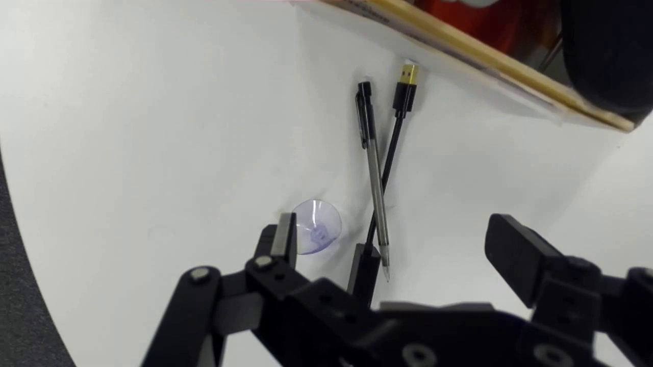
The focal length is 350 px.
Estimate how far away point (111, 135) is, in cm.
25.2
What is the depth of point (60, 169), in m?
0.258
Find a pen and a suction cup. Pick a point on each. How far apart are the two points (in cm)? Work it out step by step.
Pen: at (377, 178), depth: about 25.8 cm
Suction cup: at (318, 228), depth: about 27.6 cm
Difference across the image: about 5.9 cm
Depth difference = 27.6 - 25.8 = 1.8 cm
Total distance = sqrt(difference across the image^2 + depth difference^2) = sqrt(5.9^2 + 1.8^2) = 6.2 cm
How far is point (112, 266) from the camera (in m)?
0.281
